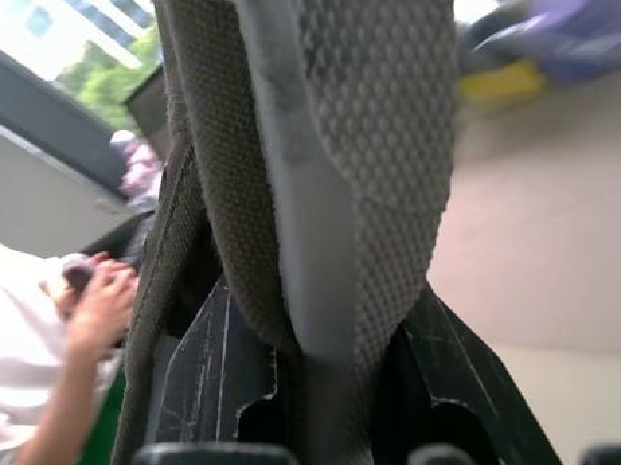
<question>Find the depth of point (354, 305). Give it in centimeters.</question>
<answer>6.3 cm</answer>
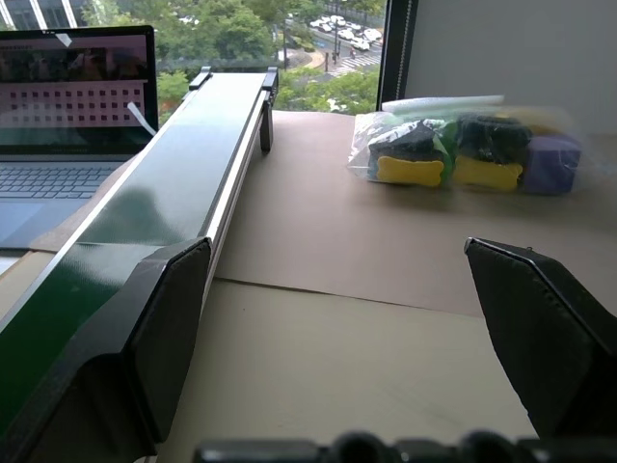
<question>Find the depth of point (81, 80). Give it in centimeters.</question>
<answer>49.2 cm</answer>
